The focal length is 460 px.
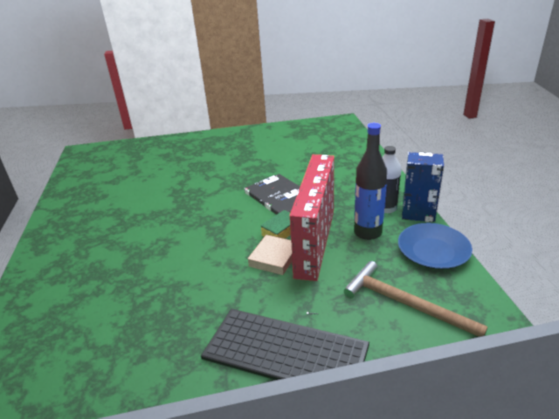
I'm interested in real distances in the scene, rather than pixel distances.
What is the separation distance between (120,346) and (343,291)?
47.2cm

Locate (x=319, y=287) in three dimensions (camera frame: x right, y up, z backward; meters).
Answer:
(0.091, -0.178, -1.038)

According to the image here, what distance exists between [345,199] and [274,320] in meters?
0.51

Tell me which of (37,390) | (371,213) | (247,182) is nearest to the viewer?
(37,390)

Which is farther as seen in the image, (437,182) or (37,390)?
(437,182)

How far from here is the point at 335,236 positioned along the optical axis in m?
1.19

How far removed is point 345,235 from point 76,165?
994 mm

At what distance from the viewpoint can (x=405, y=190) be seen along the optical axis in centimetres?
118.6

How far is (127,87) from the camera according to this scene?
9.017ft

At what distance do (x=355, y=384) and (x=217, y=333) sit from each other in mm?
402

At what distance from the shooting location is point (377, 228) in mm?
1157

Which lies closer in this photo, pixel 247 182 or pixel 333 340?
pixel 333 340

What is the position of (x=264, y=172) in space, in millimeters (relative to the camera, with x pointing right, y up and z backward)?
(-49, 122, -1505)

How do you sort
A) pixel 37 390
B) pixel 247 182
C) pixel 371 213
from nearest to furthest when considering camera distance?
pixel 37 390, pixel 371 213, pixel 247 182

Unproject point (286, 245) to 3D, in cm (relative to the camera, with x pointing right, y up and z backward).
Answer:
(1.7, -9.0, -113.3)

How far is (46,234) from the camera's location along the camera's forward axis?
4.210 ft

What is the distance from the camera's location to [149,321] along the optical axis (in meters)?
0.99

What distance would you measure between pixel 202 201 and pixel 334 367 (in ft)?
2.32

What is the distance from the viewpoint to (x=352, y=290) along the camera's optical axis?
98.9cm

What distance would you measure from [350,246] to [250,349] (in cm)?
39.9

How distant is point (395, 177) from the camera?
1.21m

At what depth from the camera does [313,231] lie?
978mm
